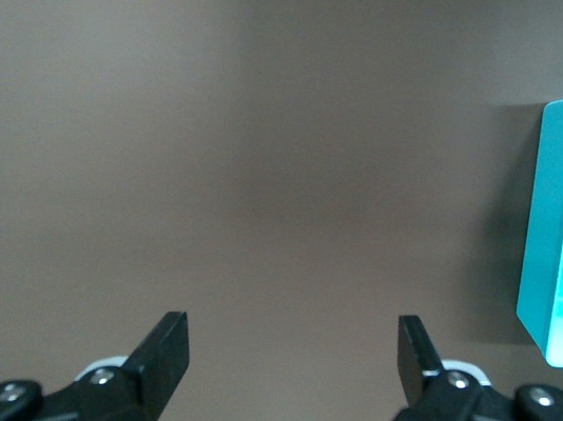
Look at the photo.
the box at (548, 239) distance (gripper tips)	433mm
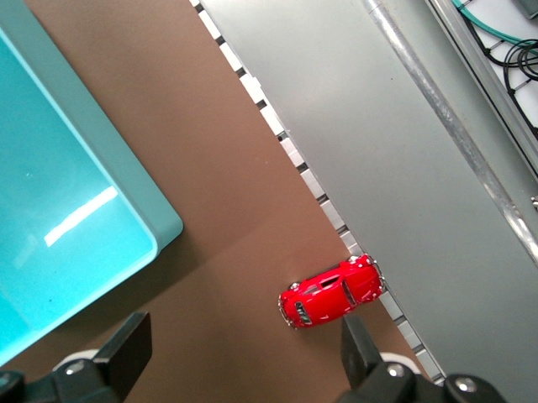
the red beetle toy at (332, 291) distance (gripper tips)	175mm
